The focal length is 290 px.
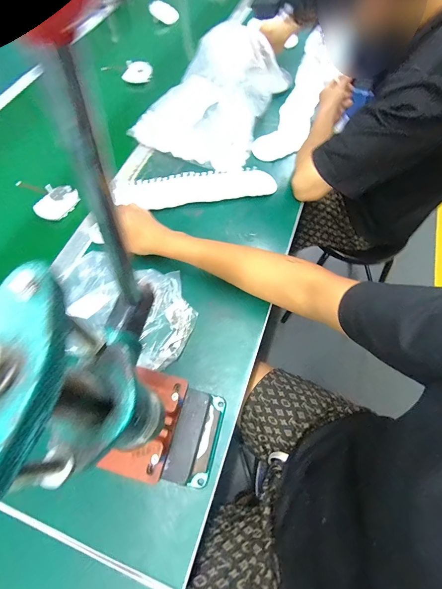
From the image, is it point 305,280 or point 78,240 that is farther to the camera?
point 78,240

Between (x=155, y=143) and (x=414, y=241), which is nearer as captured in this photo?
(x=155, y=143)

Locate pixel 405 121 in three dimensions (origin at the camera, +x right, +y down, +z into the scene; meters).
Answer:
(0.282, -0.263, 0.441)

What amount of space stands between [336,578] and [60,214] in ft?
2.116

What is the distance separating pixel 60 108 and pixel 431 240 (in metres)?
1.450

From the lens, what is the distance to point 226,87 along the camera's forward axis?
598 millimetres

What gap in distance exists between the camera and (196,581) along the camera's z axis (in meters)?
0.447

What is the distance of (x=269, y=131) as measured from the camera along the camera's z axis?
67.3 centimetres

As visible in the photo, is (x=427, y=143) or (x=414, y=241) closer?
(x=427, y=143)

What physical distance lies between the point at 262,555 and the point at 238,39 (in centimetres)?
98.1

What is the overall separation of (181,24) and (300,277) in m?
1.605

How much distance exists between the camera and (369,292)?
0.967 ft

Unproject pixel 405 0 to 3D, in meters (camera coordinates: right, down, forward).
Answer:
(0.270, -0.431, 0.423)

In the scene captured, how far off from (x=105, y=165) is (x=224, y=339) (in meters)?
0.627

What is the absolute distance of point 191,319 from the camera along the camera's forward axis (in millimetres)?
453

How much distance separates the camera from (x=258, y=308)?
1.558 feet

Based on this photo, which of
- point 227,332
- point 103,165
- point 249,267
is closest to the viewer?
point 249,267

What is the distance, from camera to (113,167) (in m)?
0.797

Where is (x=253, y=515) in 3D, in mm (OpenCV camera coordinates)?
(58, 396, 519)

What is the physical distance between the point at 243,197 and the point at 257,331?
0.905 ft

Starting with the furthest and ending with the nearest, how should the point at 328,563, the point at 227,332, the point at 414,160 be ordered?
the point at 414,160 > the point at 227,332 > the point at 328,563

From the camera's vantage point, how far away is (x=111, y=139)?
778 millimetres

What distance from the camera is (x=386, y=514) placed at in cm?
25.3
